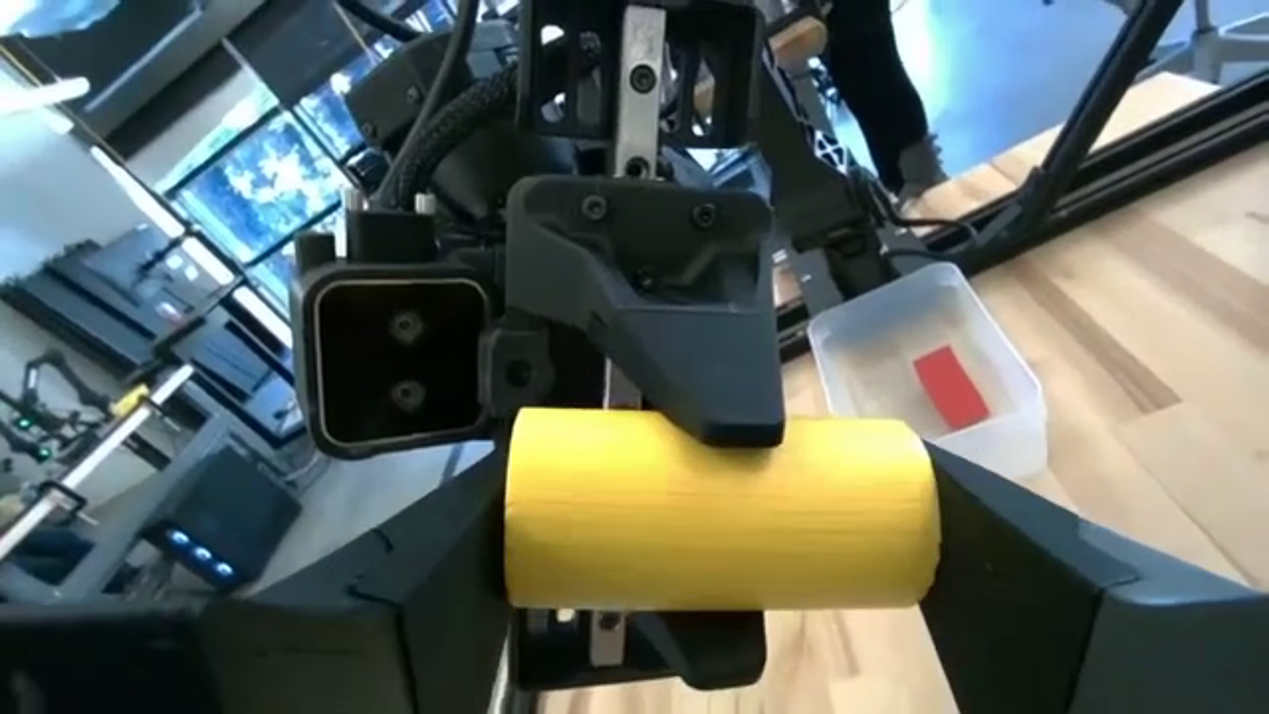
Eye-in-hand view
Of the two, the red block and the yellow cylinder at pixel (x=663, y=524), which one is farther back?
The red block.
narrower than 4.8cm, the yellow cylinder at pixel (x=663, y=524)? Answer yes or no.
Yes.
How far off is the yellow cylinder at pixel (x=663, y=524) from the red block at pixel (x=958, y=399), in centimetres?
46.1cm.
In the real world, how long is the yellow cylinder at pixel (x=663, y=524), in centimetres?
5.9cm.
